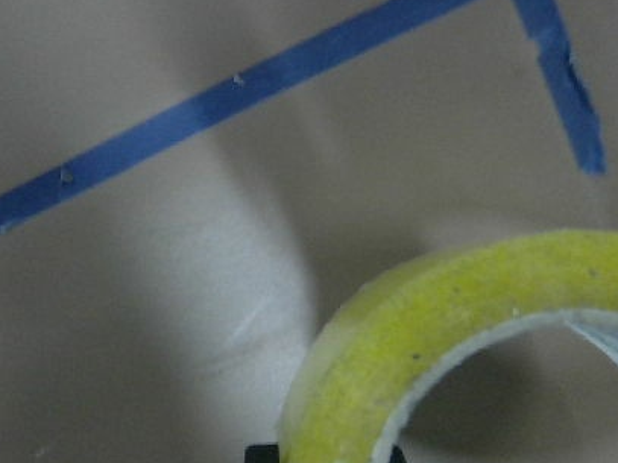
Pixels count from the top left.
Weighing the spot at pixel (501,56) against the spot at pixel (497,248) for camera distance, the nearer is the spot at pixel (497,248).
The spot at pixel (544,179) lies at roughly 20 cm from the camera.
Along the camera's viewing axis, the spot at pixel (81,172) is 20 cm out.
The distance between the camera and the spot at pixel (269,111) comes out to 20 cm.
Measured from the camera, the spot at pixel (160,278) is 21 cm away.
